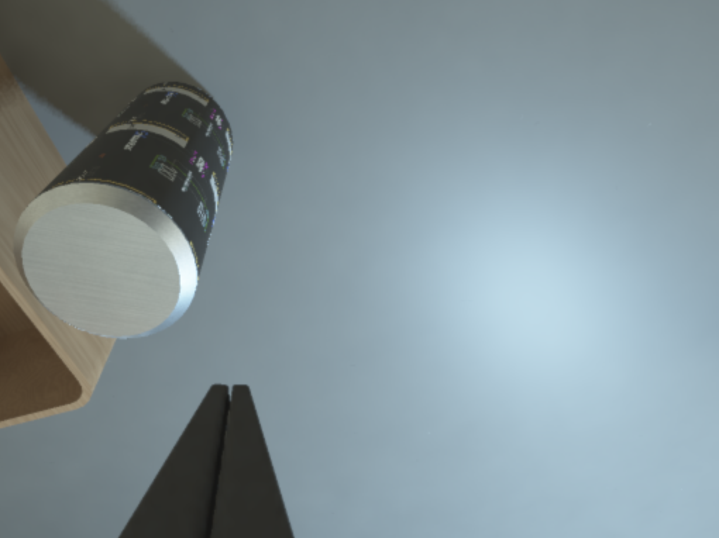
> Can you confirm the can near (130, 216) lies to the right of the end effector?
Nope.
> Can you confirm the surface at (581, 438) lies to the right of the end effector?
Yep.
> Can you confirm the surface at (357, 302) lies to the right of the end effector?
Yep.
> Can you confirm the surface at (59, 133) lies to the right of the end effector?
Nope.
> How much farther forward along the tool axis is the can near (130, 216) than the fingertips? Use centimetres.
4.9 centimetres.
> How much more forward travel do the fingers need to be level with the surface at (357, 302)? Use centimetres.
18.8 centimetres.
